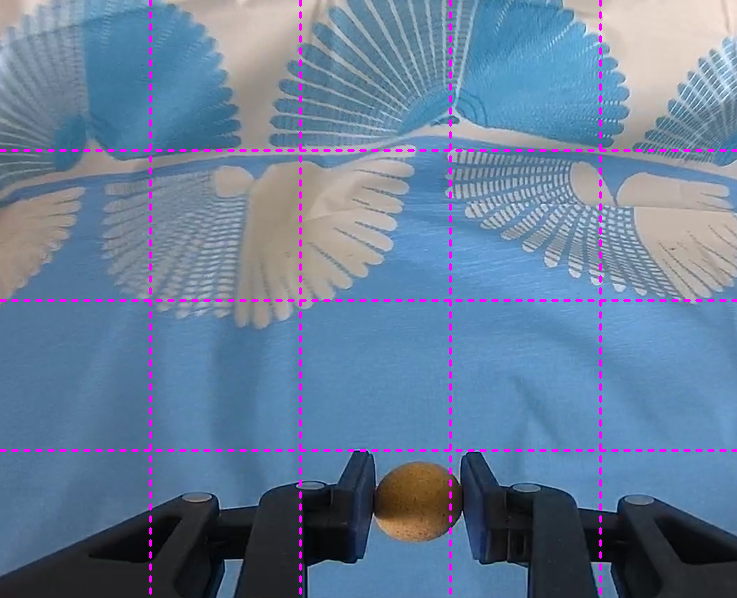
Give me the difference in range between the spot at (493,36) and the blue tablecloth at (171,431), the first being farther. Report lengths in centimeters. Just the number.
8.3
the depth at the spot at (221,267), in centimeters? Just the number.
33.3
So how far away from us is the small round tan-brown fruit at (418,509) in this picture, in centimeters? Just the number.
12.9
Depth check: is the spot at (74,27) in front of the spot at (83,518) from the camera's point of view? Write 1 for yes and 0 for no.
0
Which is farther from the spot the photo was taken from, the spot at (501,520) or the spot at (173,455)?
spot at (173,455)
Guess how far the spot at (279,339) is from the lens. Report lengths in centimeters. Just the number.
30.4
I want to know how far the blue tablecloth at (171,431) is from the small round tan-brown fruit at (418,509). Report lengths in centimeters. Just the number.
18.5
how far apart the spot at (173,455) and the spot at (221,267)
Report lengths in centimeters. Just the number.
12.8
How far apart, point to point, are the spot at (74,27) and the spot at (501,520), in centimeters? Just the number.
42.7
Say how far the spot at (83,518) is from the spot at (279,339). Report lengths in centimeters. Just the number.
15.5
